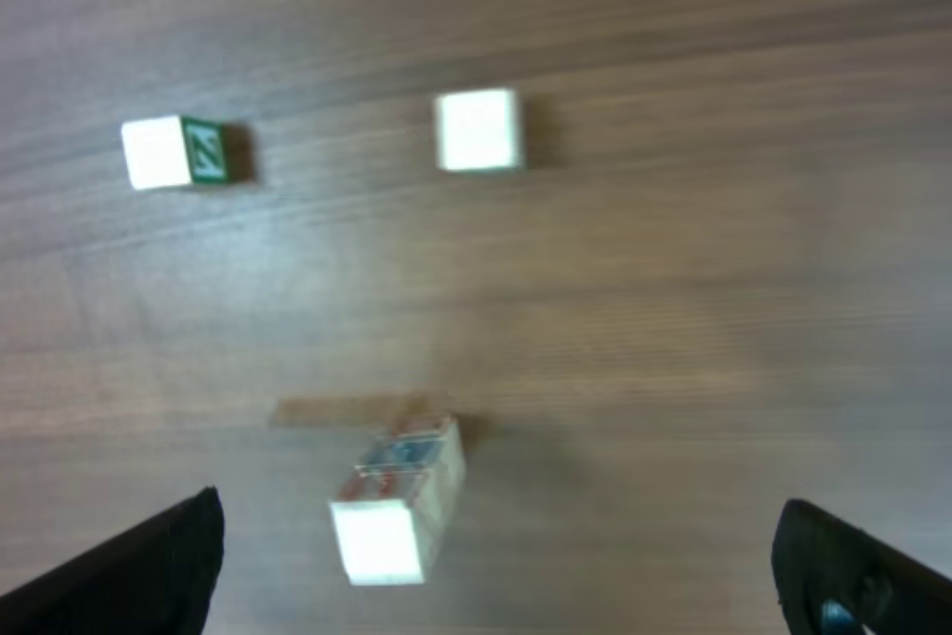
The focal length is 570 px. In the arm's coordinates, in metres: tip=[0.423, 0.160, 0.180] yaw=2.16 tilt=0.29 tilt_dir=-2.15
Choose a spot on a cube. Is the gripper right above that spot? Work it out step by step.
Cube: pixel (173, 143)
Where the gripper would land: (545, 325)
Offset right in the image ~ -0.169 m
Offset up in the image ~ 0.084 m
Image right, in the arm's axes = (cos(yaw), sin(yaw)) = (cos(2.16), sin(2.16)) = (-0.556, 0.831)
Image up, in the arm's axes = (-sin(yaw), cos(yaw)) = (-0.831, -0.556)
Move = offset right * image right + offset up * image up = -0.169 * (-0.556, 0.831) + 0.084 * (-0.831, -0.556) = (0.024, -0.187) m
New position = tip + move = (0.423, 0.160) + (0.024, -0.187) = (0.447, -0.027) m
Length of the move = sqrt(0.024**2 + (-0.187)**2) = 0.189 m
Lined up (within 0.02 m)? 0.189 >= 0.02, so no
